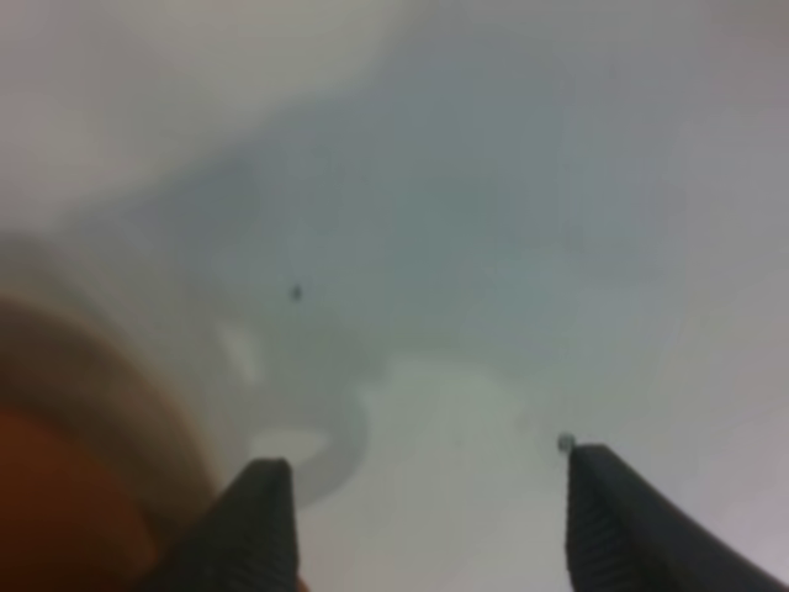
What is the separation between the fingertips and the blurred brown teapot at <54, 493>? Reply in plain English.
The blurred brown teapot at <54, 493> lies roughly 7.9cm from the fingertips.
